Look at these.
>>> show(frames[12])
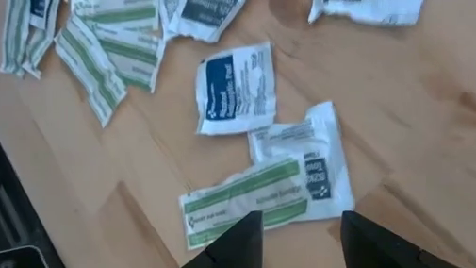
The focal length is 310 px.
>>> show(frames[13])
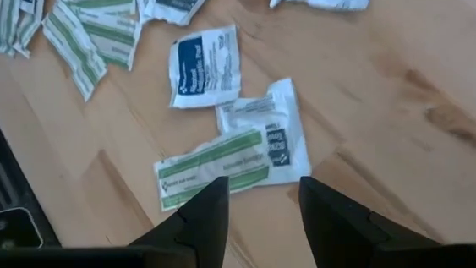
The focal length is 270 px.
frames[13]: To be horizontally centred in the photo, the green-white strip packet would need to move right.
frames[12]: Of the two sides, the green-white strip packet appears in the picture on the left.
